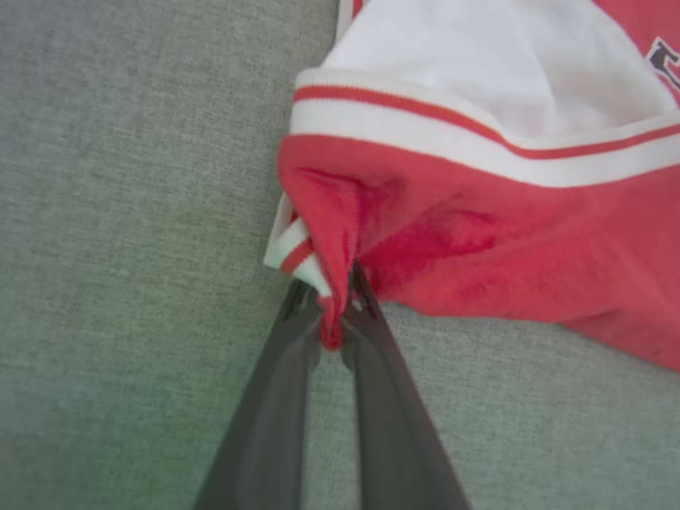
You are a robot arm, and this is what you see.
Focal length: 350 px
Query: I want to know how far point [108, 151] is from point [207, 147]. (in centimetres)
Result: Close to 2.7 centimetres.
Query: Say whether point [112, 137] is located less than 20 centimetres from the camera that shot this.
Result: yes
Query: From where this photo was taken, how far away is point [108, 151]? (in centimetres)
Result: Approximately 9.0 centimetres.
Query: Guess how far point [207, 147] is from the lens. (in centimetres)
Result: It's about 9.8 centimetres away.
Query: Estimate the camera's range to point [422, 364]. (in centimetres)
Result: I'd say 11.1 centimetres.
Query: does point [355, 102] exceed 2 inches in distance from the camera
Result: yes
